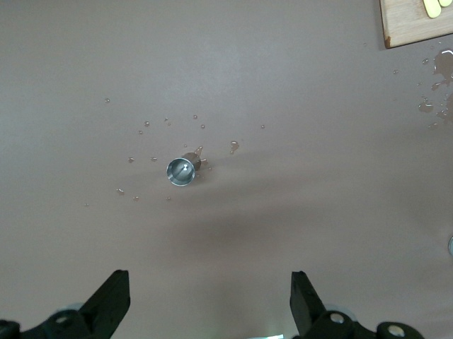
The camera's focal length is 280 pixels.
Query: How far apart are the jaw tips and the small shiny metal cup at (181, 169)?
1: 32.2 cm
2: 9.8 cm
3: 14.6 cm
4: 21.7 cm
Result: 1: 32.2 cm
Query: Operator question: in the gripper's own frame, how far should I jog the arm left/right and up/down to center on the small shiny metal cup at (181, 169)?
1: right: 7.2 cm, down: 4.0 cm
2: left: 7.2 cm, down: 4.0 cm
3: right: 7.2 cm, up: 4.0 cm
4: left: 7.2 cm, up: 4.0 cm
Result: 4: left: 7.2 cm, up: 4.0 cm
